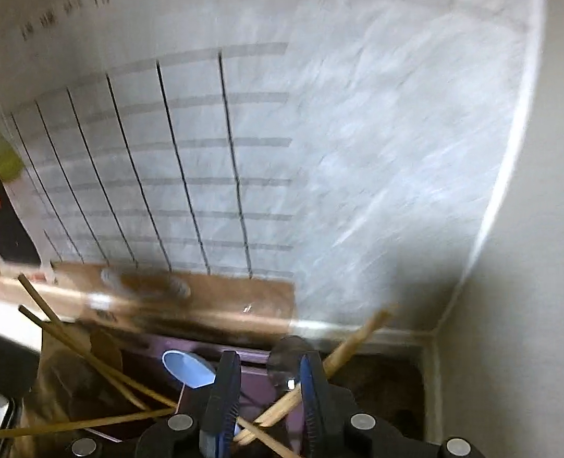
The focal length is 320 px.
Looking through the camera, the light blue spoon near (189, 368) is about 209 mm away.
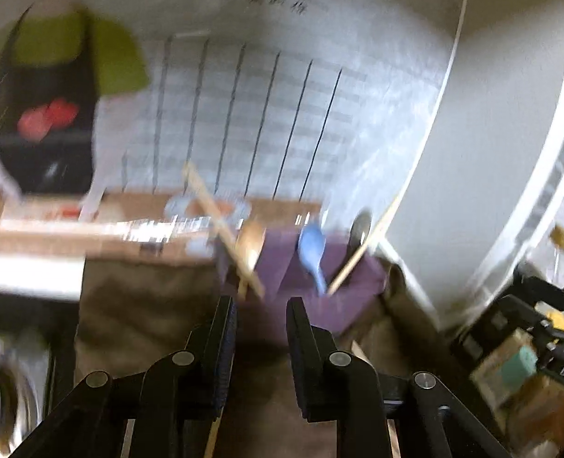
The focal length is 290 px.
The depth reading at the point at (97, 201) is 320 mm.
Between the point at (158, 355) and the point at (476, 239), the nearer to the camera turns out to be the point at (158, 355).
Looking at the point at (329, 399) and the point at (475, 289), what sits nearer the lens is the point at (329, 399).
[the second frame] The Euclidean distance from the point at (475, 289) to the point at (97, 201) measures 553 mm.
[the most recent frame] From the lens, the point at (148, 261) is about 365 mm away.
